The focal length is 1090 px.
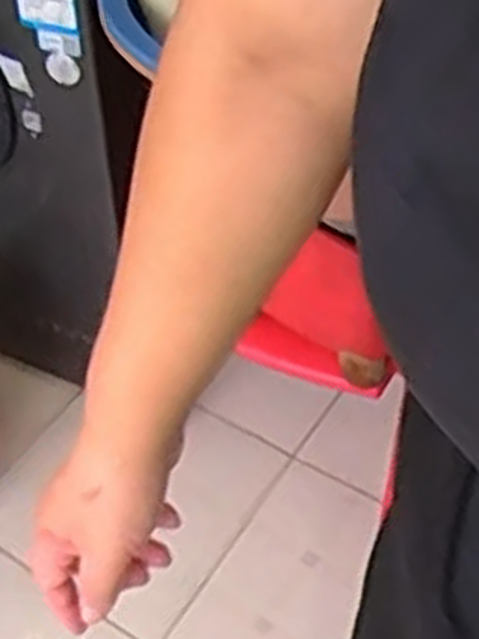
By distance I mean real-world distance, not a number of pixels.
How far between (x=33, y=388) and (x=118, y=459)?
96.2cm

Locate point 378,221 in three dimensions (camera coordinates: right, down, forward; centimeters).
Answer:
(3.2, -2.3, 25.2)

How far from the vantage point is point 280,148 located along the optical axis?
437 mm

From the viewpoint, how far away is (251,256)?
1.539 feet

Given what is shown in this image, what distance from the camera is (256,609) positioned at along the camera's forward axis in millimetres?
1281

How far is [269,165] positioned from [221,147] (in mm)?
21

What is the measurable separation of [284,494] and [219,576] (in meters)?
0.136

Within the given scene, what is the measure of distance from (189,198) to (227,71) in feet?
0.197

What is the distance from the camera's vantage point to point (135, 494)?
528 mm

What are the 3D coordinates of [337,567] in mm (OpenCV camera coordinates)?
(116, 291, 1338)

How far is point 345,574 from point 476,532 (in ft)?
3.248

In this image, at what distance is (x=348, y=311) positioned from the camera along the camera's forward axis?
3.385 feet

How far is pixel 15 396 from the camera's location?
1.449 m

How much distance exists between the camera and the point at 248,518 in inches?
53.03

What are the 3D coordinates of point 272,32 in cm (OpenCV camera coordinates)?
(1.2, -10.6, 39.2)

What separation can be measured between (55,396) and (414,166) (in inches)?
50.09

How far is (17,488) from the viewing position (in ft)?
4.622

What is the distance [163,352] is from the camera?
49.1 centimetres
